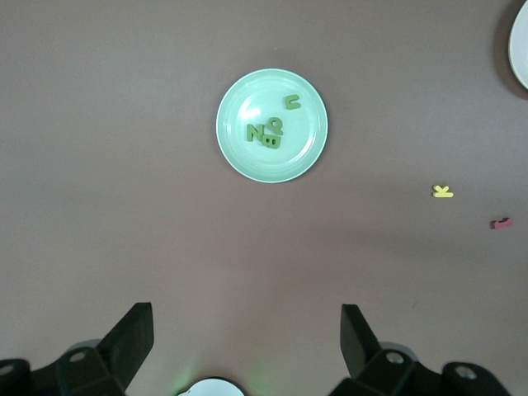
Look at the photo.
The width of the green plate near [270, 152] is 0.199 metres.
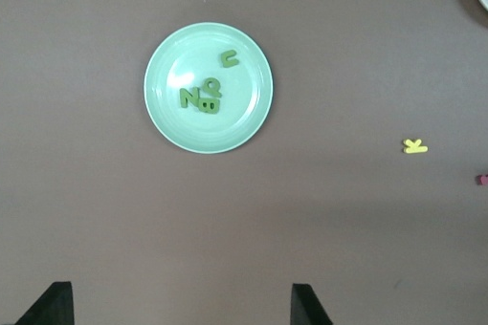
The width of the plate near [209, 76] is 0.199 metres.
